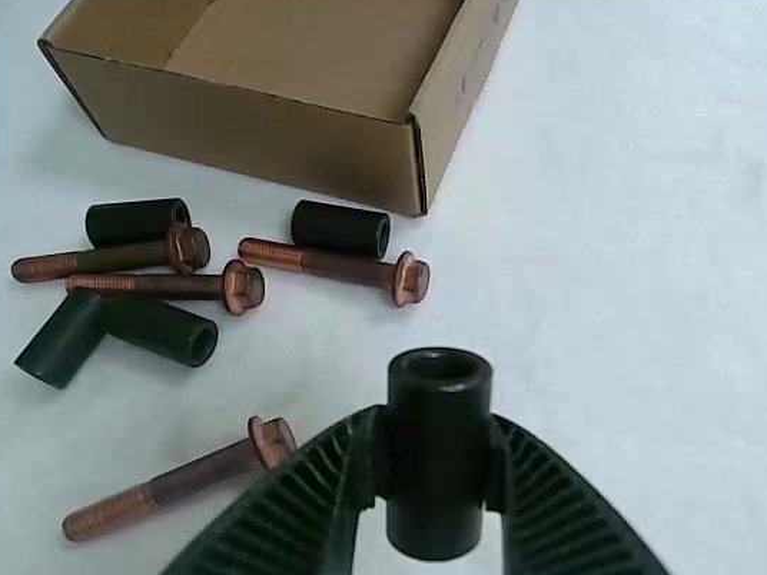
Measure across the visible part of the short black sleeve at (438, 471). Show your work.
True span: about 4.6 cm
Edges: (436, 561), (442, 348)
Apparent span = sqrt((442 - 436)^2 + (561 - 348)^2) = 213 px
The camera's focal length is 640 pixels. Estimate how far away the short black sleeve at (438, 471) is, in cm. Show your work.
Depth = focal length * true span / apparent span = 640 * 4.6 / 213 = 13.8 cm
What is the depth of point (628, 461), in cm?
21.2
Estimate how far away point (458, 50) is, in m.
0.24
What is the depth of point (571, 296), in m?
0.24
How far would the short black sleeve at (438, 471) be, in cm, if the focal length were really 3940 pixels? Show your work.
Depth = focal length * true span / apparent span = 3940 * 4.6 / 213 = 85.1 cm
